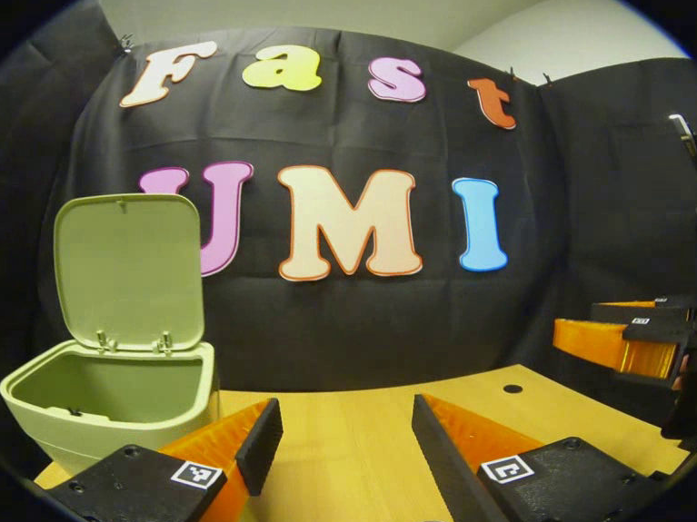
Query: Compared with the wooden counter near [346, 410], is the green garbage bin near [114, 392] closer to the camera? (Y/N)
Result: Y
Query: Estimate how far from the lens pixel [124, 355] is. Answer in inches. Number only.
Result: 9.8
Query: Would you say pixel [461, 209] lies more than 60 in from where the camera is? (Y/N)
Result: N
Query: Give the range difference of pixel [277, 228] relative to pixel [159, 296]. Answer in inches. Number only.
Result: 14.7
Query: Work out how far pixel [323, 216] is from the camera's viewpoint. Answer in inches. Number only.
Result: 26.1
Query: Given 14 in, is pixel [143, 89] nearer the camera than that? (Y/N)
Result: N
